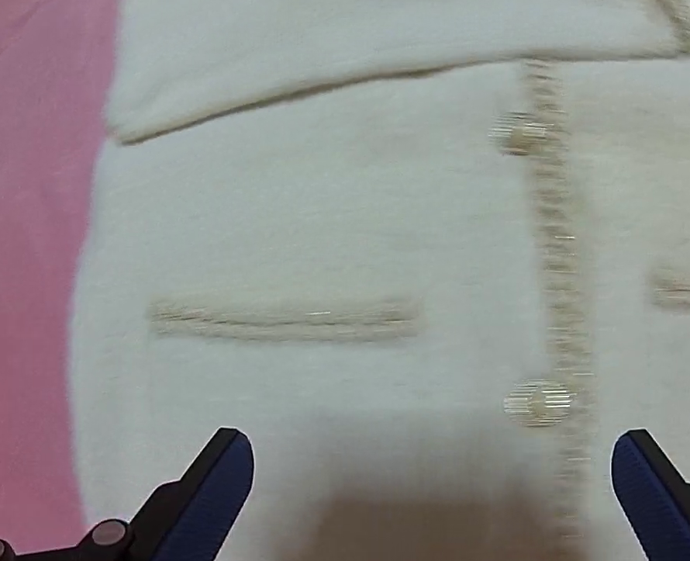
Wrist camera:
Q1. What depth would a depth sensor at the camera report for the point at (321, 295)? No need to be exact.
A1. 259 mm

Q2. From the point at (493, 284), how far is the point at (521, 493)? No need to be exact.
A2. 110 mm

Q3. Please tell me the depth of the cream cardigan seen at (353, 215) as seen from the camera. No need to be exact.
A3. 264 mm

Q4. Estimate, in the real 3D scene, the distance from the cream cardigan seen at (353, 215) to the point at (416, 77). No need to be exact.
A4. 95 mm

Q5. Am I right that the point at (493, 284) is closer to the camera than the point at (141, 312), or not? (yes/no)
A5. yes

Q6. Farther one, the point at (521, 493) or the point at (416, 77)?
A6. the point at (416, 77)

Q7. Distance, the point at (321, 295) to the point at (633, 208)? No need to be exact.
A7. 176 mm

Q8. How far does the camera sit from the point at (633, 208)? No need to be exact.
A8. 220 mm

